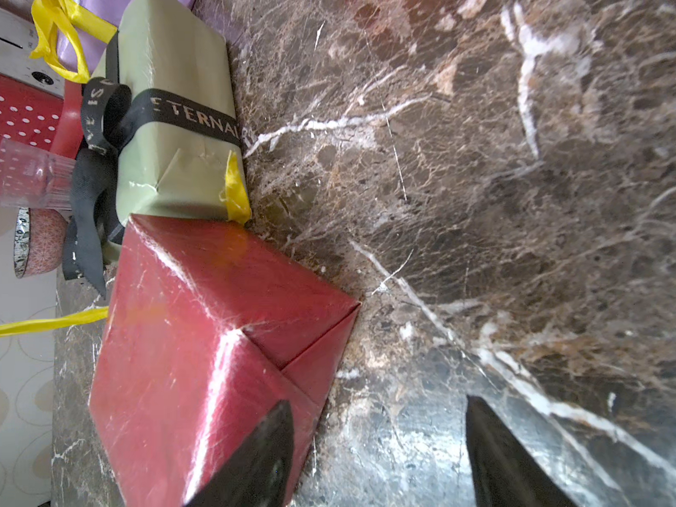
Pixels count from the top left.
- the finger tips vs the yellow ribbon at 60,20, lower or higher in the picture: lower
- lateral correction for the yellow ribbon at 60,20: 11.8 in left
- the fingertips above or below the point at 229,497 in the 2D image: above
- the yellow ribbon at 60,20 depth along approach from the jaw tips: 10.3 in
